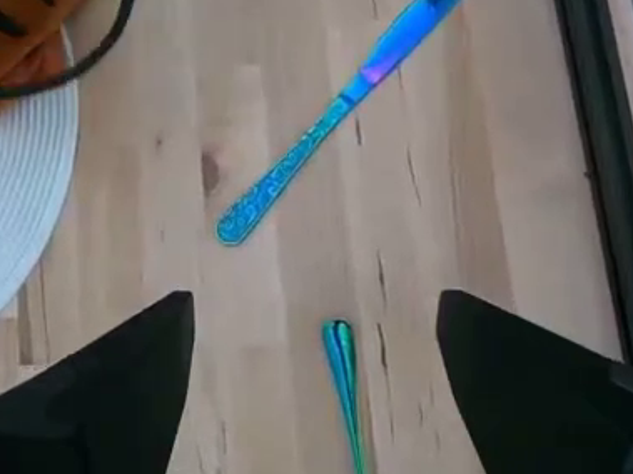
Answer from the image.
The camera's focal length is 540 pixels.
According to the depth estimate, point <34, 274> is 33.5 centimetres from the camera.
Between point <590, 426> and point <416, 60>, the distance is 30.0 centimetres.
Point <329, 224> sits 32.8 centimetres from the camera.
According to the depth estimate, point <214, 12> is 34.8 centimetres from the camera.
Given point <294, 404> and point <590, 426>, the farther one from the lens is point <294, 404>.
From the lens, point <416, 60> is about 33.6 centimetres away.
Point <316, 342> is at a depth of 32.1 centimetres.
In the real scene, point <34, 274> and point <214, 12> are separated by 20.9 centimetres, point to point.
